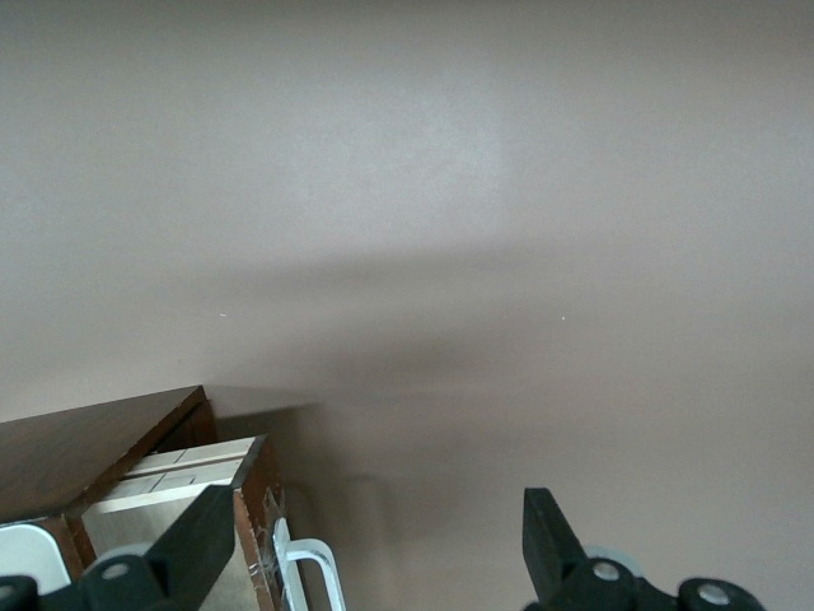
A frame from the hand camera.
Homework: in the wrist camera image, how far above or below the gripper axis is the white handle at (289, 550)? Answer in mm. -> That's 152 millimeters down, gripper frame.
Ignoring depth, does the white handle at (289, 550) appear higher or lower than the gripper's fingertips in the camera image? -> In the camera image, the white handle at (289, 550) appears lower than the gripper's fingertips.
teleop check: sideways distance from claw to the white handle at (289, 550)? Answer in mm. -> 76 millimeters left or so.
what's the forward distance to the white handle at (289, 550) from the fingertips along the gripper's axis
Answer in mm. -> 173 millimeters.
